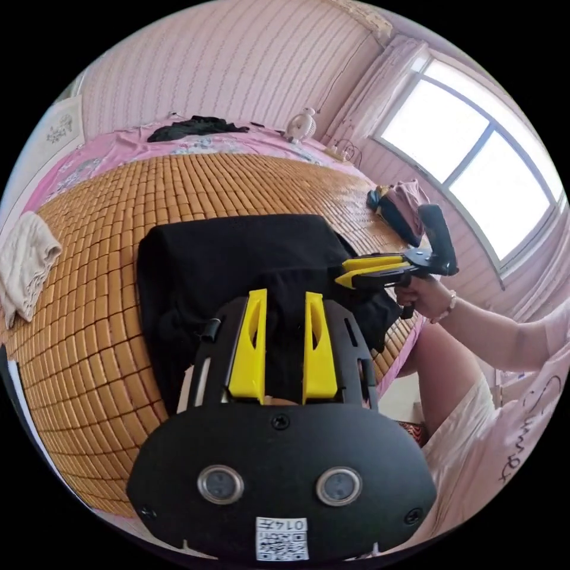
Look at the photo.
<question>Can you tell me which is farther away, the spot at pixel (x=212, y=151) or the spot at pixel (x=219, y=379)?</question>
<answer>The spot at pixel (x=212, y=151)</answer>
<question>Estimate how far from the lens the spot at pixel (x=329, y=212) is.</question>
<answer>51 centimetres</answer>
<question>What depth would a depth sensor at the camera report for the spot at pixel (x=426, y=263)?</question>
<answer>20 centimetres</answer>
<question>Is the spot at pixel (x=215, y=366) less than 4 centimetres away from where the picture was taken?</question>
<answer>No</answer>
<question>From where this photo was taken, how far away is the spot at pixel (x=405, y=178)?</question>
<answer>131 centimetres</answer>
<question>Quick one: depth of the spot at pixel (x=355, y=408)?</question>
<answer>5 centimetres</answer>
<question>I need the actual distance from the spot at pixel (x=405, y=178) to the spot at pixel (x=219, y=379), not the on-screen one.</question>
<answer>224 centimetres</answer>
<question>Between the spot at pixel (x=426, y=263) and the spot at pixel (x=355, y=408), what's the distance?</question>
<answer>25 centimetres</answer>
